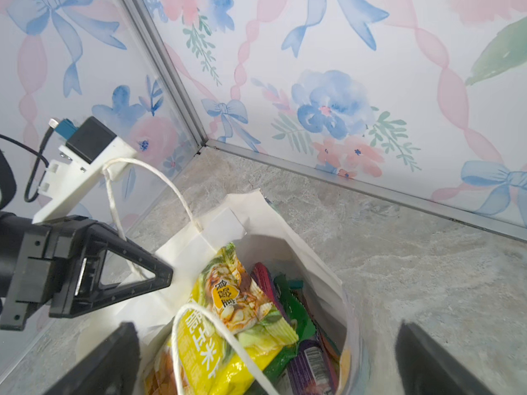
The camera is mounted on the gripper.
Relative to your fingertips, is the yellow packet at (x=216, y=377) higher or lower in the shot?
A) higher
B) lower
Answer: B
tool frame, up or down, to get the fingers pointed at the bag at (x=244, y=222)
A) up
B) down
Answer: B
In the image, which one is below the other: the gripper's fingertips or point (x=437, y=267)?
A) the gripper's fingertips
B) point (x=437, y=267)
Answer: A
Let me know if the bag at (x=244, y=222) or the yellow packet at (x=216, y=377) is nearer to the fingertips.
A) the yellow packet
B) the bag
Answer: A
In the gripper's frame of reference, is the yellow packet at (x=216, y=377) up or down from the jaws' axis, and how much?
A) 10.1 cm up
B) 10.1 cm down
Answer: B
